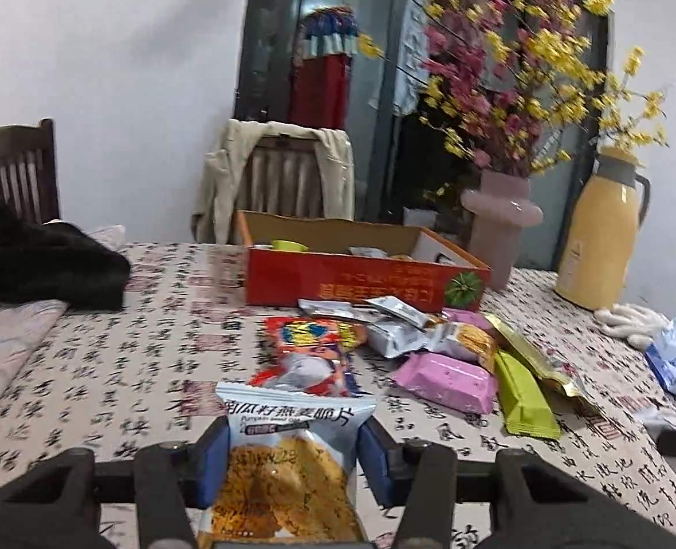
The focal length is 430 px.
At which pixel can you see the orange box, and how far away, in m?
[364, 279], 0.526 m

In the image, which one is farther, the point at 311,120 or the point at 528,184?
the point at 311,120

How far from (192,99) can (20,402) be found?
5.897 feet

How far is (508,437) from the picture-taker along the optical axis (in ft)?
1.070

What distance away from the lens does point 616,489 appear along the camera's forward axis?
26.8 cm

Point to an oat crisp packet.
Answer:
(290,456)

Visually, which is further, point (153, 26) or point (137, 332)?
point (153, 26)

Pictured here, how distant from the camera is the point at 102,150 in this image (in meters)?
1.621

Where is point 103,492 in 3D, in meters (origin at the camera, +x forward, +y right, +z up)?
(0.079, -0.054, -0.050)

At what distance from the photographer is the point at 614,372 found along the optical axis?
0.480m

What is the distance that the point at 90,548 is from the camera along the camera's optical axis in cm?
4.7

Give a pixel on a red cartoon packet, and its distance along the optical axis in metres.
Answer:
(313, 356), 0.345 metres

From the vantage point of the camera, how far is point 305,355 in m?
0.344

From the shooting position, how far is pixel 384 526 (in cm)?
22.4

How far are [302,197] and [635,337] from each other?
1.160m

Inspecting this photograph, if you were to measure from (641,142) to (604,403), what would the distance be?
19.08 inches

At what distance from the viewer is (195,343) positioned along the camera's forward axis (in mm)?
400

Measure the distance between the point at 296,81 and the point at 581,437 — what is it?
1.496 m

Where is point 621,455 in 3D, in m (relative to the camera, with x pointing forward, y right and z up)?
(0.311, 0.272, -0.159)
